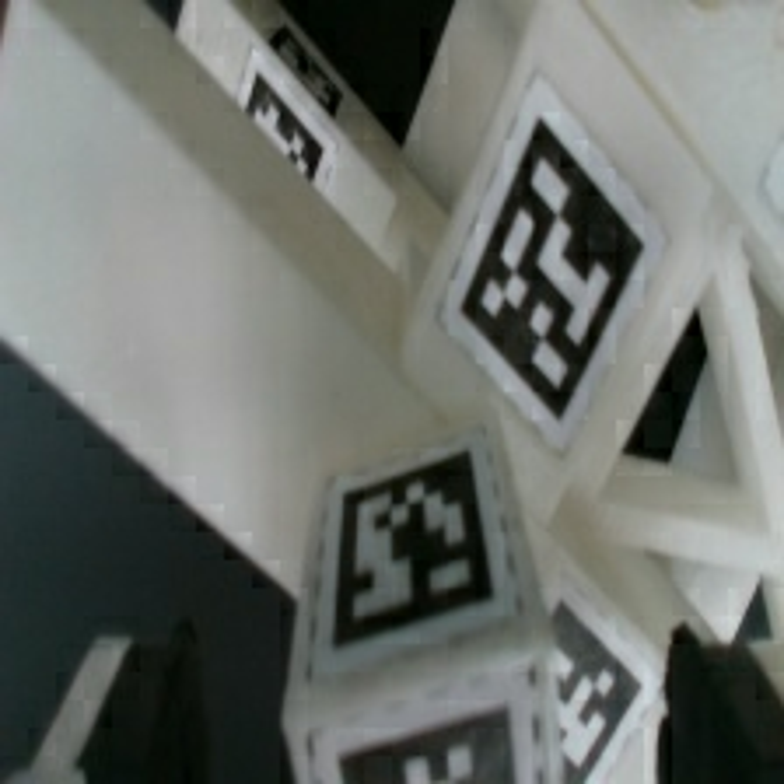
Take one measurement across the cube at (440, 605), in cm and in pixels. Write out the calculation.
Physical size ≈ 2.9 cm
Edge pixels: (302, 605), (540, 605)
Apparent size = 540 - 302 = 238 px
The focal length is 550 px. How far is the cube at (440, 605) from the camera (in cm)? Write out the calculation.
Depth = focal length · physical size / apparent size = 550 · 2.9 / 238 = 6.7 cm
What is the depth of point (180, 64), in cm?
8.7
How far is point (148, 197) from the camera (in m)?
0.079
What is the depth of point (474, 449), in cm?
8.1
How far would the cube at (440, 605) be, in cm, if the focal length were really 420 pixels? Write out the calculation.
Depth = focal length · physical size / apparent size = 420 · 2.9 / 238 = 5.1 cm
